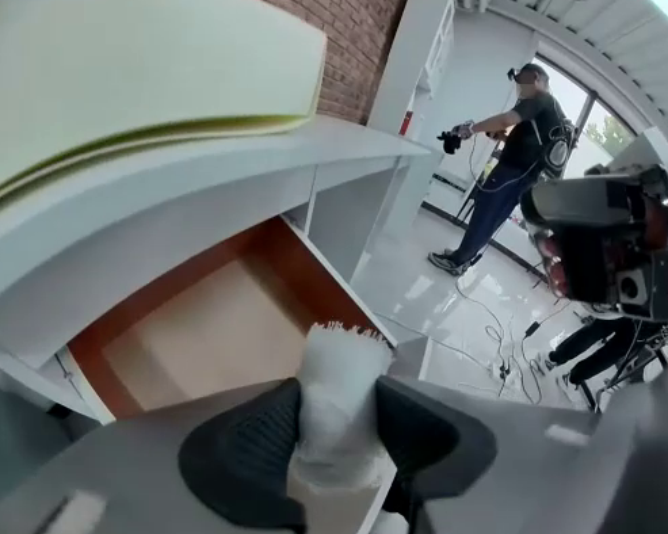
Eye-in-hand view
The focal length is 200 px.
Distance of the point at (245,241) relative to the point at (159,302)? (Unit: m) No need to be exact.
I get 0.15 m.
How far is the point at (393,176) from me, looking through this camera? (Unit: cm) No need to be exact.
Approximately 68 cm.
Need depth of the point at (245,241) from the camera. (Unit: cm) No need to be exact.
About 30 cm from the camera.
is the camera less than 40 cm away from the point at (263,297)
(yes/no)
yes
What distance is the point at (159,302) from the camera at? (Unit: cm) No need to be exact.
21 cm or so.
